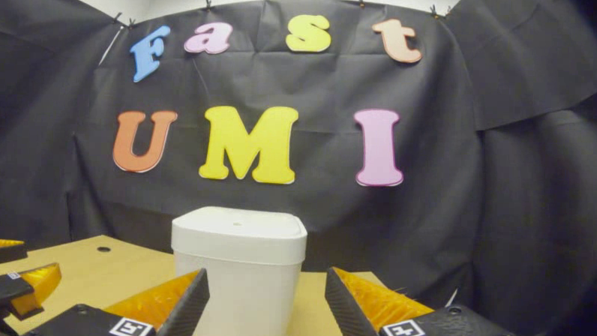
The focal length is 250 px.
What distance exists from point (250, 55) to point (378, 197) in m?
0.80

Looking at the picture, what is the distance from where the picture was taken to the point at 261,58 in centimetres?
87.6

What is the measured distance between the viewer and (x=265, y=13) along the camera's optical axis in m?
0.91

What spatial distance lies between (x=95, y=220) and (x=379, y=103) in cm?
135.9

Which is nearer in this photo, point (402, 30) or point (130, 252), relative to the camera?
point (130, 252)

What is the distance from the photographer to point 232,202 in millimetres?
818

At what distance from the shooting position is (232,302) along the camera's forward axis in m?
0.29

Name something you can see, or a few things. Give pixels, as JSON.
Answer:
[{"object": "lid", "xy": [239, 229]}]

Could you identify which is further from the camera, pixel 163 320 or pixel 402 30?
pixel 402 30

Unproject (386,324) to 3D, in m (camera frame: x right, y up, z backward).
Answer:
(0.041, -0.075, -0.076)

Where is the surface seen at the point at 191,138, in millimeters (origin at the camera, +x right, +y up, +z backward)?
(-405, 130, -843)

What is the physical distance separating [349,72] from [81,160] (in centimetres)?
128.0

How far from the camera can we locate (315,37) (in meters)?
0.88

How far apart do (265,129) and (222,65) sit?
0.38 m

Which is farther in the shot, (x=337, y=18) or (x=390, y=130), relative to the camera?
(x=337, y=18)

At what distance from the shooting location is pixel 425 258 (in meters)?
0.73

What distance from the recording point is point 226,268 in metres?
0.29

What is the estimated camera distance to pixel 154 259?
699 mm
